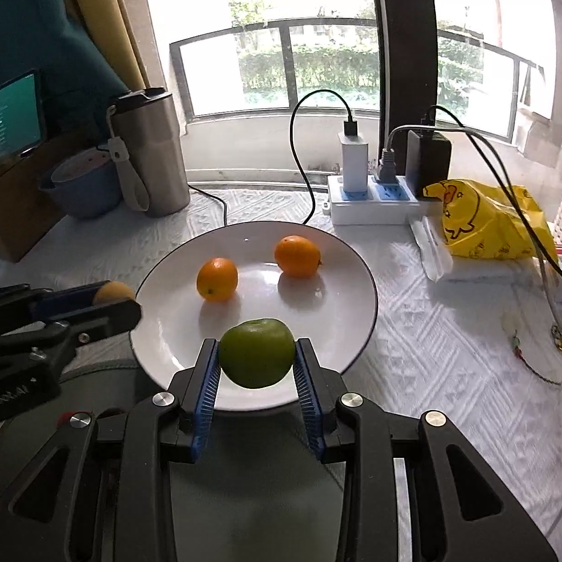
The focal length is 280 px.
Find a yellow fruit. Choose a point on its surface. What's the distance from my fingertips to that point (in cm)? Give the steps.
Where the fingertips would meet: at (257, 350), depth ≈ 12.9 cm
Yellow fruit: at (217, 279), depth ≈ 21.0 cm
Forward = object depth - fingertip depth = 21.0 - 12.9 = 8.1 cm
Right of the fingertips ≈ -2.9 cm
Down from the fingertips ≈ -3.1 cm
Straight-line distance = √(forward² + right² + down²) = √(8.1² + (-2.9)² + (-3.1)²) = 9.1 cm
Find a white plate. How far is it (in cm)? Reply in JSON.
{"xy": [332, 308], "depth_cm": 20.2}
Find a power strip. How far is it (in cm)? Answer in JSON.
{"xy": [383, 204], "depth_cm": 26.5}
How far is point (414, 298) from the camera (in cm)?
20.2
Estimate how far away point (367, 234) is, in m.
0.271
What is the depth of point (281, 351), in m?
0.108
